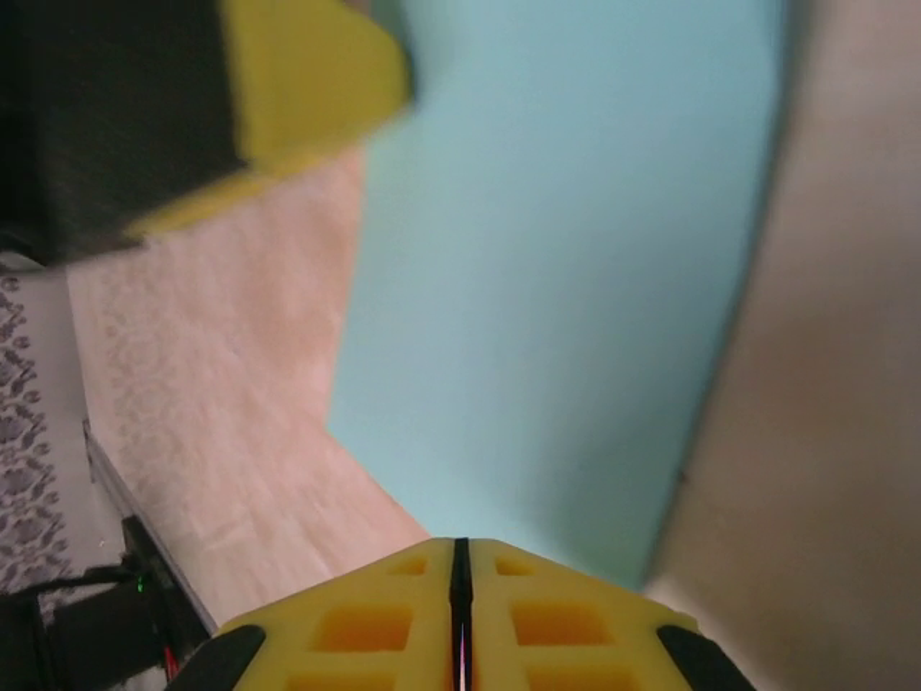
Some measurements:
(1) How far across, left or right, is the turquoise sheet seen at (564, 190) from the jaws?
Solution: Something like 0.7in to the right.
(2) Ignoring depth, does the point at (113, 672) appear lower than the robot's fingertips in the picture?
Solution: Yes.
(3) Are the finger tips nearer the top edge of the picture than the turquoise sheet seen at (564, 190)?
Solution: No.
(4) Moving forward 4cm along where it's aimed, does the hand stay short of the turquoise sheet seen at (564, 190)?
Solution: no
